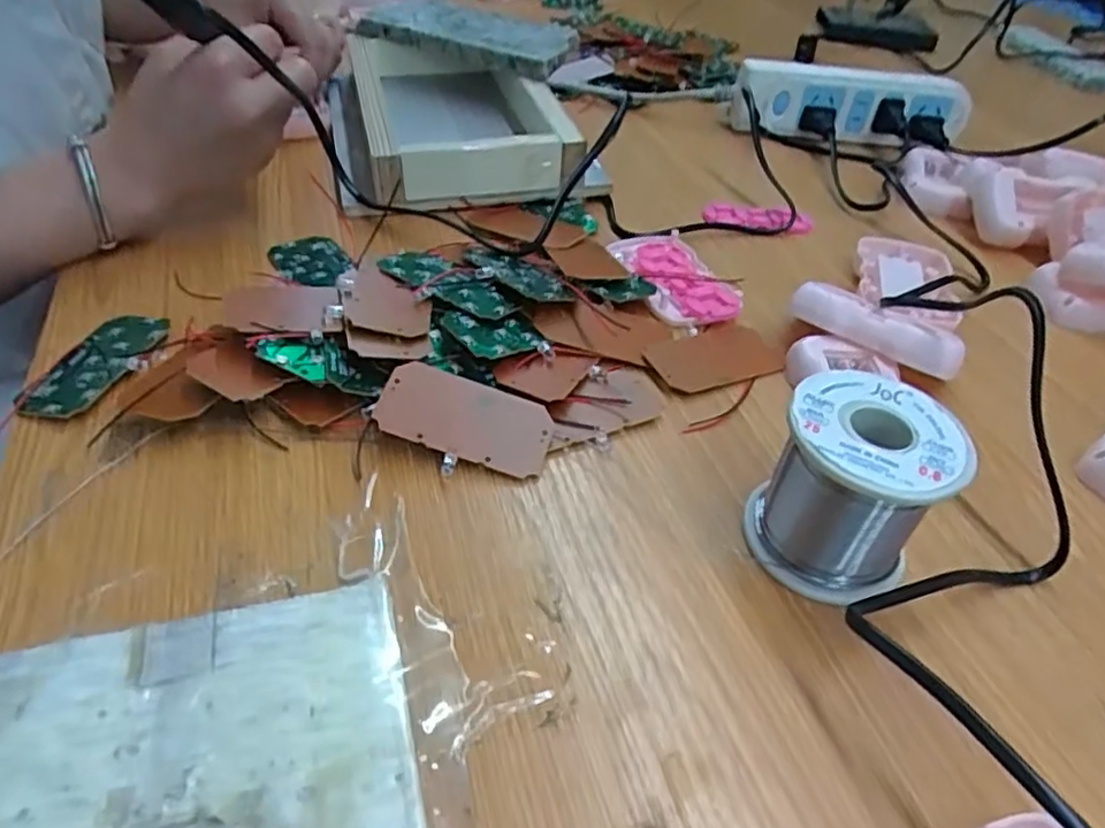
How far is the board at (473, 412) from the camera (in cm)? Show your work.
Opposite edges: (382, 391), (548, 449)
True span ≈ 7.7 cm
Span in the image = √((548 − 382)² + (449 − 391)²) = 176 px
Focal length ≈ 720 px
Depth = focal length × true span ÷ span in the image = 720 × 7.7 ÷ 176 = 31.5 cm
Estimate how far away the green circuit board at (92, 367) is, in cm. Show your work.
Opposite edges: (33, 418), (151, 317)
True span ≈ 7.2 cm
Span in the image = √((151 − 33)² + (418 − 317)²) = 155 px
Depth = focal length × true span ÷ span in the image = 720 × 7.2 ÷ 155 = 33.4 cm
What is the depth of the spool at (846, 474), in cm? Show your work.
Opposite edges: (908, 385), (803, 595)
True span ≈ 8.8 cm
Span in the image = √((908 − 803)² + (595 − 385)²) = 235 px
Depth = focal length × true span ÷ span in the image = 720 × 8.8 ÷ 235 = 27.0 cm
